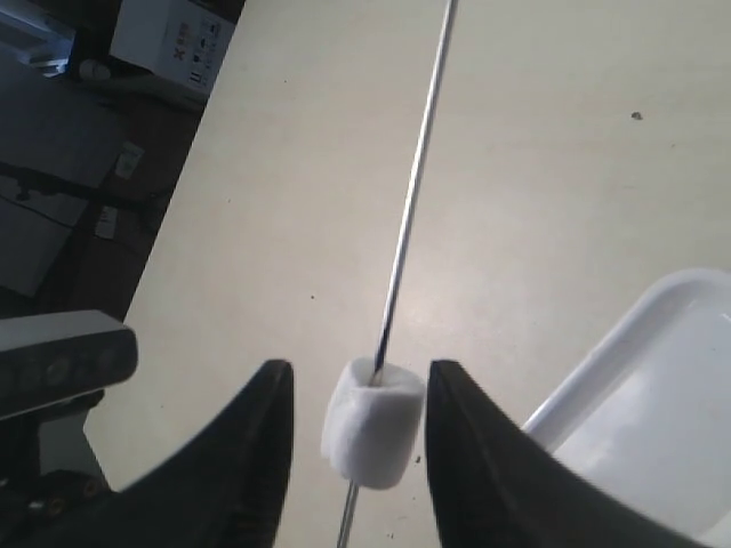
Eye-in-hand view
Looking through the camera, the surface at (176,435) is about 64 cm away.
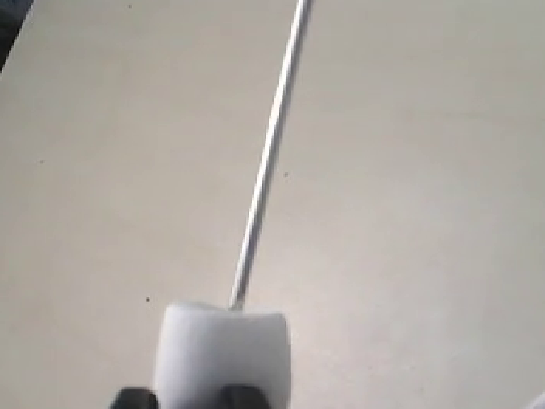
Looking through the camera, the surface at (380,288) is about 39 cm away.
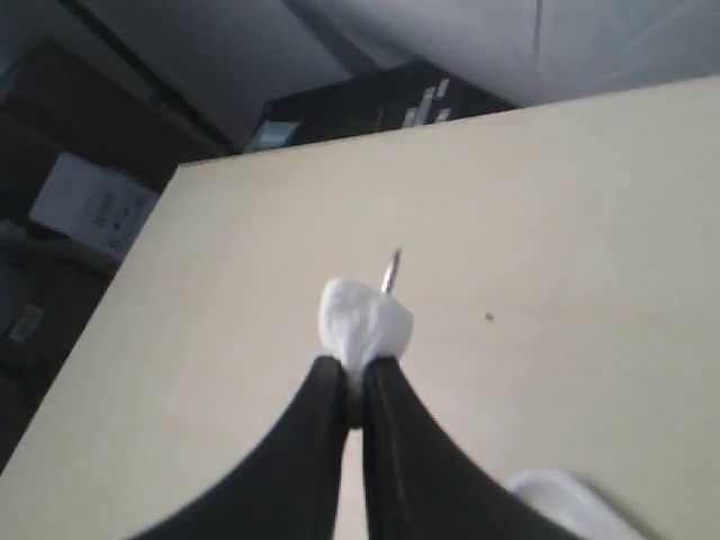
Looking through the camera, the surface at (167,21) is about 121 cm away.
